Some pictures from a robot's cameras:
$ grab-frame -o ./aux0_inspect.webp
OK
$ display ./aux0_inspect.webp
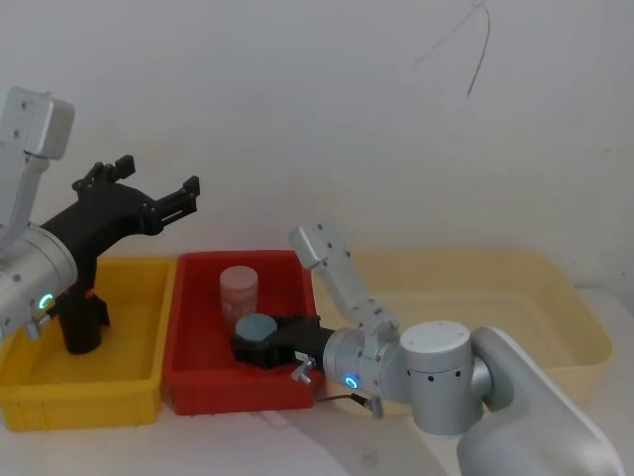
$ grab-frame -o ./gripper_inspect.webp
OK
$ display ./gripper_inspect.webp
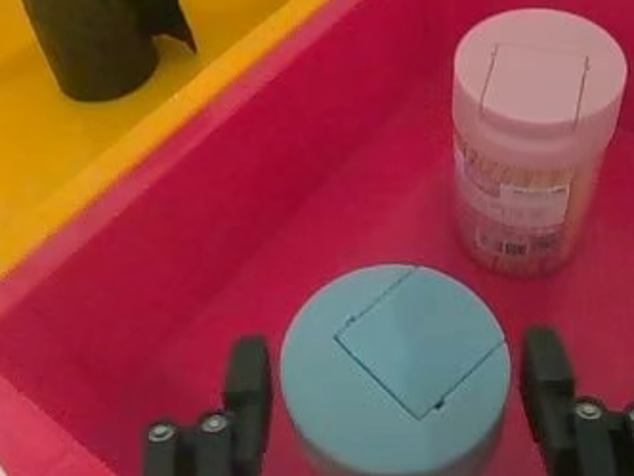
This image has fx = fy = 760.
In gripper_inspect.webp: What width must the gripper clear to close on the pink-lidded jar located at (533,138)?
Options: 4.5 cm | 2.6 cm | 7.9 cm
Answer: 4.5 cm
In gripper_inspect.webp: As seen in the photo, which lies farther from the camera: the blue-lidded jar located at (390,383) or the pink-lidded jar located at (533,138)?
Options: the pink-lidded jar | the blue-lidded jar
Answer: the pink-lidded jar
